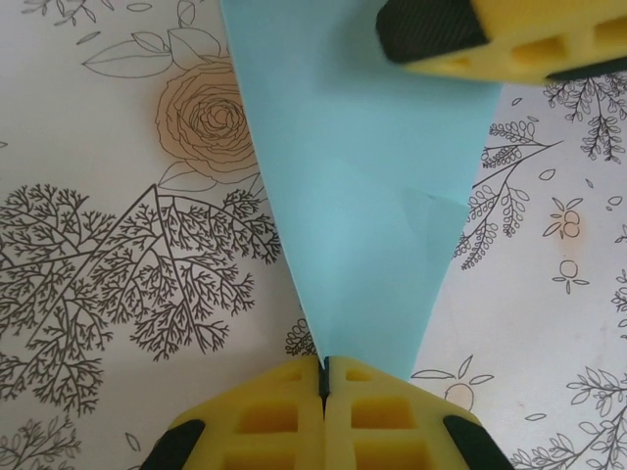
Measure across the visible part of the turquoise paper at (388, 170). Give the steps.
True size ≈ 6.9 cm
Endpoints: (270, 200), (482, 148)
Size in pixels = √((482 - 270)² + (200 - 148)²) = 218 px
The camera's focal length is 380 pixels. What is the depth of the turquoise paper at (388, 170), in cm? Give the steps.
Distance = focal length × true size / size in pixels = 380 × 6.9 / 218 = 12.0 cm
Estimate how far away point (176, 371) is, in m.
0.094
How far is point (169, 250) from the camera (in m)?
0.102
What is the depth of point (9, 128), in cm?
10.6
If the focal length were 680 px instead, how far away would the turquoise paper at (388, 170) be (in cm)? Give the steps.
Distance = focal length × true size / size in pixels = 680 × 6.9 / 218 = 21.5 cm
